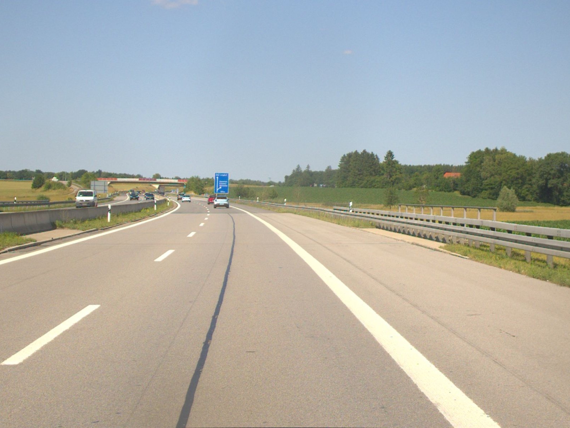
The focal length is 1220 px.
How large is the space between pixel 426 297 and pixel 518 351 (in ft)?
20.4

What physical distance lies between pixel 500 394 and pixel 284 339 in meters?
3.83

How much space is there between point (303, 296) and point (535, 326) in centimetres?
500

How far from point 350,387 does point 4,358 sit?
143 inches

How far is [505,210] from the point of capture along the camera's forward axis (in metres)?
35.4

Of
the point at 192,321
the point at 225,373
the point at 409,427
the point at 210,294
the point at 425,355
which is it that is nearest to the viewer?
the point at 409,427

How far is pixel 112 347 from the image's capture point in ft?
40.1

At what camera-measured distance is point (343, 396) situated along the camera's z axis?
928 cm

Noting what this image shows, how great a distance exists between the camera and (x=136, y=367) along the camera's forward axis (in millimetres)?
10851

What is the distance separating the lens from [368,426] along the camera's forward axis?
8139 mm

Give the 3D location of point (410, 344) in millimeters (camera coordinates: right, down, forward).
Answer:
(1285, 1327, 12486)

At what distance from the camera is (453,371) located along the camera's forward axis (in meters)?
10.6

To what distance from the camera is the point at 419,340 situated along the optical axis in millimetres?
12871

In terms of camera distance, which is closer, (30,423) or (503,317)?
(30,423)

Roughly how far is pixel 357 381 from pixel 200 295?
29.1ft

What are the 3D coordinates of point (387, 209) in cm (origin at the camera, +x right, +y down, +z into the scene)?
(480, -23, 5737)

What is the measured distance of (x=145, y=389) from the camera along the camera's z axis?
9.61 meters

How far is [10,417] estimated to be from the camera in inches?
332

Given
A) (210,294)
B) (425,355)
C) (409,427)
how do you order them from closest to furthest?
(409,427) < (425,355) < (210,294)

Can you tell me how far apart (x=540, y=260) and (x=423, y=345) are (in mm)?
15220

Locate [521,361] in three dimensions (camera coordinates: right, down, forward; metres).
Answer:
(2.20, 1.36, 11.37)

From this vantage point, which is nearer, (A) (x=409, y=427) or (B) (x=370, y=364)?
(A) (x=409, y=427)

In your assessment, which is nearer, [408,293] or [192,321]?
[192,321]
